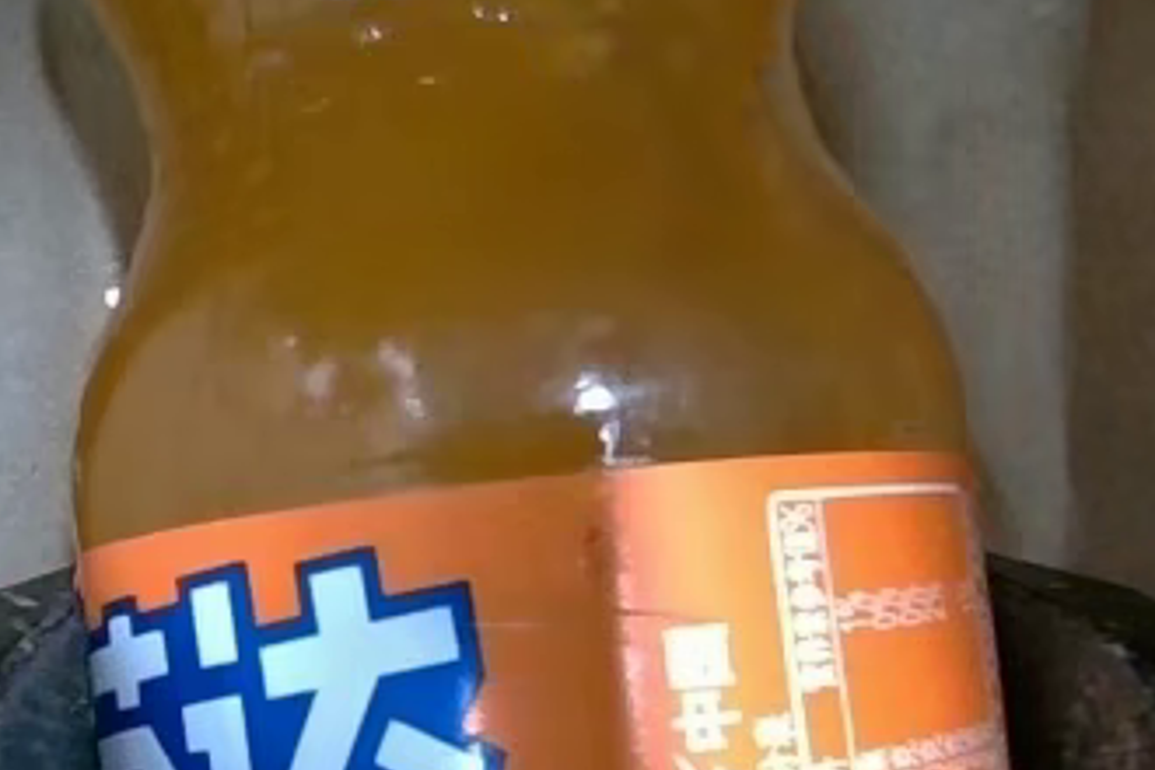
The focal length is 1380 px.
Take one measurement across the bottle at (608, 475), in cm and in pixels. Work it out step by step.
Physical span ~ 5.4 cm
Endpoints: (79, 518), (969, 447)
Span in the image = sqrt((969 - 79)**2 + (518 - 447)**2) = 893 px
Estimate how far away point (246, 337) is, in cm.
7.9
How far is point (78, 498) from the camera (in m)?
0.089
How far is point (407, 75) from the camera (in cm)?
8.0
